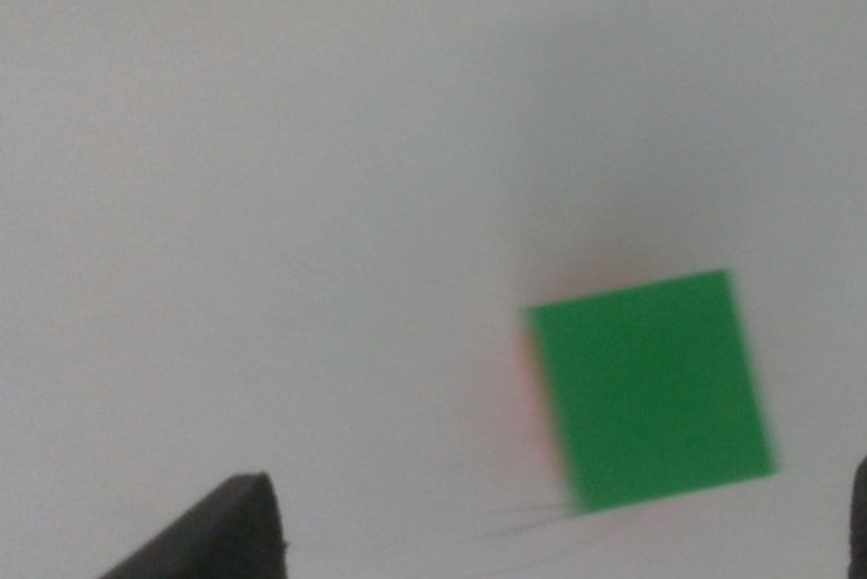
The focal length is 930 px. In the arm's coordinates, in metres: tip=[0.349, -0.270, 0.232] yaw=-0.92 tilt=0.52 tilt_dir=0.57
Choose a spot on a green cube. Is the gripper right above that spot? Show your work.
Green cube: pixel (649, 388)
Where the gripper would land: (560, 484)
Error right in the picture ≈ 0.020 m
Error up in the picture ≈ 0.020 m
Picture right, in the arm's axes = (cos(yaw), sin(yaw)) = (cos(-0.92), sin(-0.92)) = (0.606, -0.796)
Picture up, in the arm's axes = (-sin(yaw), cos(yaw)) = (0.796, 0.606)
Move = error right × picture right + error up × picture up = 0.020 × (0.606, -0.796) + 0.020 × (0.796, 0.606) = (0.028, -0.004) m
Target = tip + move = (0.349, -0.270) + (0.028, -0.004) = (0.377, -0.274) m
Length of the move = √(0.028² + (-0.004)²) = 0.028 m
Lined up (within 0.02 m)? 0.028 ≥ 0.02, so no
